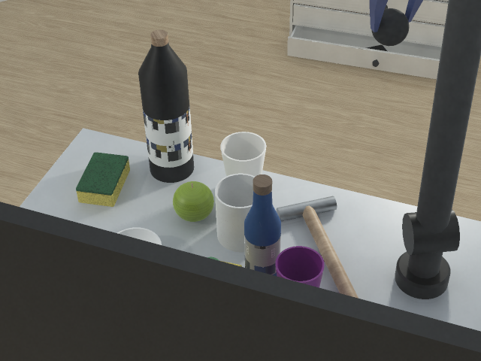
Q1. Please determine whether the bottle at pixel [262, 229] is closer to the camera than pixel [283, 219]. Write 1 for yes and 0 for no.
A1. 1

Q2. So how far is pixel [200, 307] from the cup at pixel [243, 151] in m?
A2. 0.90 metres

Q3. Is the cup at pixel [243, 151] more than 4 metres from where the picture was taken? Write 1 for yes and 0 for no.
A3. 0

Q4. If I'm looking through this camera, how far away is pixel [161, 83] in m?
A4. 1.48 metres

Q5. Need depth of pixel [432, 293] from the camera. (Unit: m)
A5. 1.40 metres

Q6. Is it the mug at pixel [232, 216] or pixel [464, 110] that's closer to the camera?
A6. pixel [464, 110]

